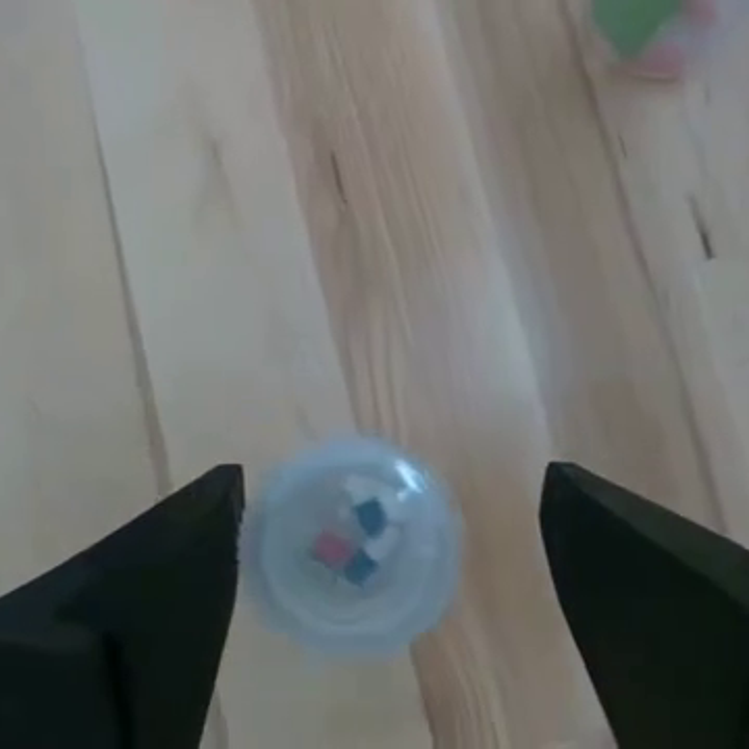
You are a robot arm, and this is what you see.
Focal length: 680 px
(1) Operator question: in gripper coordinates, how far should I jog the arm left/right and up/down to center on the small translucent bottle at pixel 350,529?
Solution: Left: 7 mm, down: 25 mm.
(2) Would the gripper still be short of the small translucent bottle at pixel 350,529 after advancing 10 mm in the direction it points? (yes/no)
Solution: Yes.
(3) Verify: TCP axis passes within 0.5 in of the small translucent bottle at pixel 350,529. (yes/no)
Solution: No.
